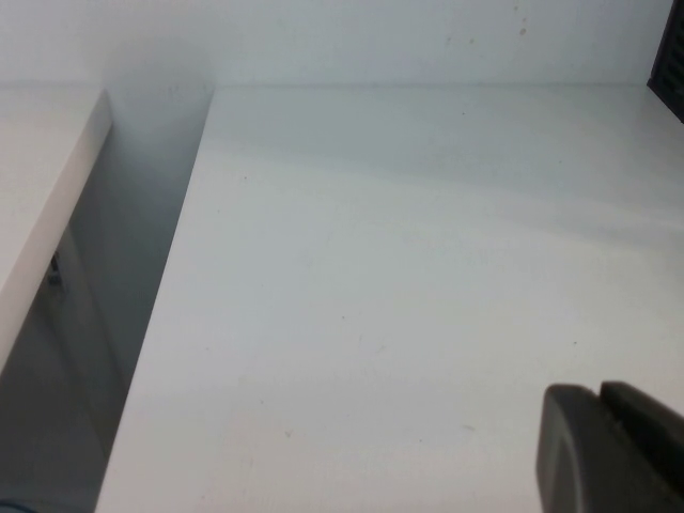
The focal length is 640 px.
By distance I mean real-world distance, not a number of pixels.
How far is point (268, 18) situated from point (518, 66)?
8.72 inches

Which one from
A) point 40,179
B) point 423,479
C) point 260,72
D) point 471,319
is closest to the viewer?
point 423,479

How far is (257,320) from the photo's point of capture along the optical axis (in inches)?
13.53

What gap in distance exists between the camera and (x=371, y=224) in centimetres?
41.2

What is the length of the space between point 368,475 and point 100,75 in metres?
0.43

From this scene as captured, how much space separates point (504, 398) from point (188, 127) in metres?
0.40

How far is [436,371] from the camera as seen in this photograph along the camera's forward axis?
0.32 meters

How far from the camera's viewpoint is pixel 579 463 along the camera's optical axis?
0.09 metres

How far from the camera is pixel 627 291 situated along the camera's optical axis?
36.4cm

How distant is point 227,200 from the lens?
433 mm

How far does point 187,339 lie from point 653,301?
25.2 centimetres

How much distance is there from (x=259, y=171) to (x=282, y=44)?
147mm

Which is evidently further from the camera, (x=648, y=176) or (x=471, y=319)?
(x=648, y=176)

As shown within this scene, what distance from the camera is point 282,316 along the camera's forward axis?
0.35m

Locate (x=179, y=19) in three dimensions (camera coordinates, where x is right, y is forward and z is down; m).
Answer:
(-0.129, 0.528, -0.199)

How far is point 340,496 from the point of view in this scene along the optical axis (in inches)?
10.47

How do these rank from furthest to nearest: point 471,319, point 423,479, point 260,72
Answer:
point 260,72 → point 471,319 → point 423,479

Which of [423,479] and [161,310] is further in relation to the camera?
[161,310]

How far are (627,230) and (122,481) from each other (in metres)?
0.33

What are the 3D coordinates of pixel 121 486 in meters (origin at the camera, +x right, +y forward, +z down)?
(-0.089, 0.268, 0.091)

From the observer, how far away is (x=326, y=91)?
56.5 cm

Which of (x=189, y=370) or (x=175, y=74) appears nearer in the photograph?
(x=189, y=370)

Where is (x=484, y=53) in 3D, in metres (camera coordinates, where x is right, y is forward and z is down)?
(0.127, 0.564, -0.184)
